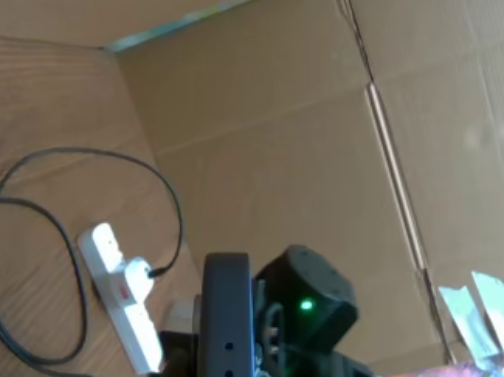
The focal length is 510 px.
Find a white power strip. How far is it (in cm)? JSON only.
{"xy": [123, 280], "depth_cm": 62.5}
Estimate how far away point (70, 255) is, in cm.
60.9
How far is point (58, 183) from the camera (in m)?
0.632
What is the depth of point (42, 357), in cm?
50.1
